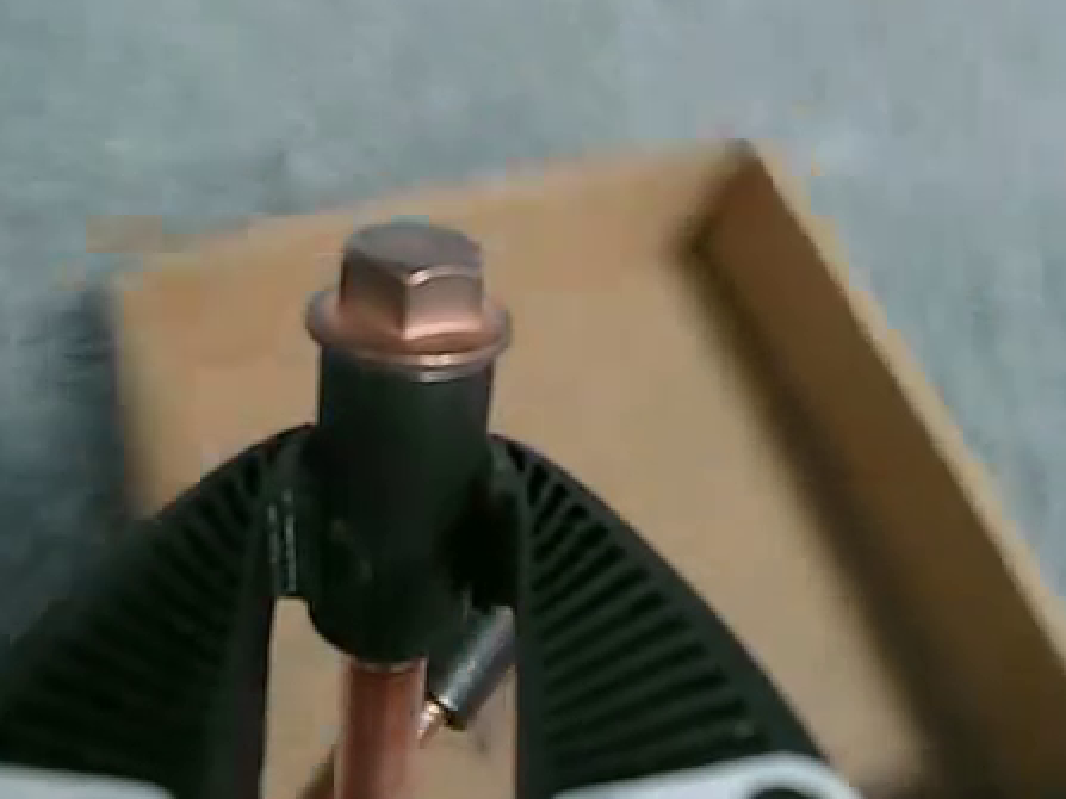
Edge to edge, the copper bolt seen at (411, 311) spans 1.9cm.
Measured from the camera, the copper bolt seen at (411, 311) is 11.2cm away.
